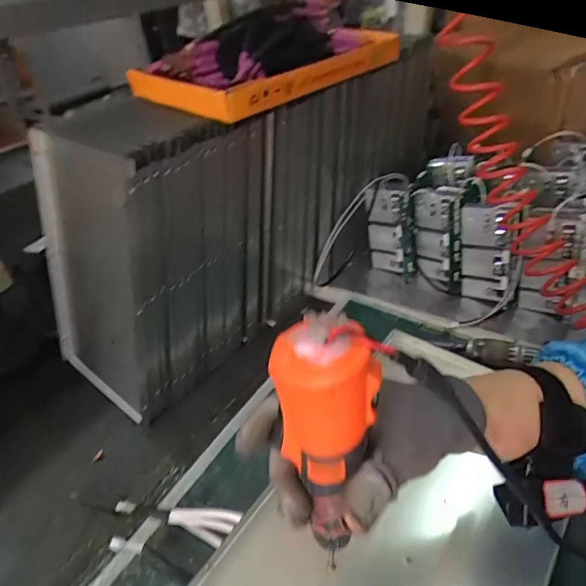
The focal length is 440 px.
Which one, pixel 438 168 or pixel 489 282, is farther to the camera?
pixel 438 168

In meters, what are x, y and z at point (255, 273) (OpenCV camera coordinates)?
(-0.065, -0.033, 0.759)

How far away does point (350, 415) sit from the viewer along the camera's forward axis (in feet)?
0.668

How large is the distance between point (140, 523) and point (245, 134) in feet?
1.698

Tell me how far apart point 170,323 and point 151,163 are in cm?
24.2

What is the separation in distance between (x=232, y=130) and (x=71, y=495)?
1.761ft

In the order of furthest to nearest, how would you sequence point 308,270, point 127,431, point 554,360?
point 308,270 → point 127,431 → point 554,360

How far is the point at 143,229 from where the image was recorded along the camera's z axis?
54.8 centimetres

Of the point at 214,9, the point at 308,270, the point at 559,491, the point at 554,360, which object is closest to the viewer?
the point at 559,491

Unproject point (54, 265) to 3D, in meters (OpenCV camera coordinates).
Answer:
(-0.382, -0.044, 0.711)

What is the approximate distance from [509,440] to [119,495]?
0.517 m

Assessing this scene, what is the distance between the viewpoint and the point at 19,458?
0.709 metres

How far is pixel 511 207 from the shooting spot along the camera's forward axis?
73.7cm

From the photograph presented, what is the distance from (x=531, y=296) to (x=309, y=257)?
408mm

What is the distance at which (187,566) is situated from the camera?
1.682 ft

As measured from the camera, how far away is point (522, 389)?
317mm

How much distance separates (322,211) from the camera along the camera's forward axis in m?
0.838

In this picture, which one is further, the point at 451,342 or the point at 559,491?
the point at 451,342

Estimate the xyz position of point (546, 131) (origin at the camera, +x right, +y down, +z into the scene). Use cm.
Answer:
(64.2, -40.9, 112.0)

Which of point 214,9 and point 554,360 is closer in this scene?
point 554,360

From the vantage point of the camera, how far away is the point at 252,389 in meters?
0.713

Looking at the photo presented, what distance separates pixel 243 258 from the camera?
722mm

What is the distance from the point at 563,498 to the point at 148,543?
17.74 inches
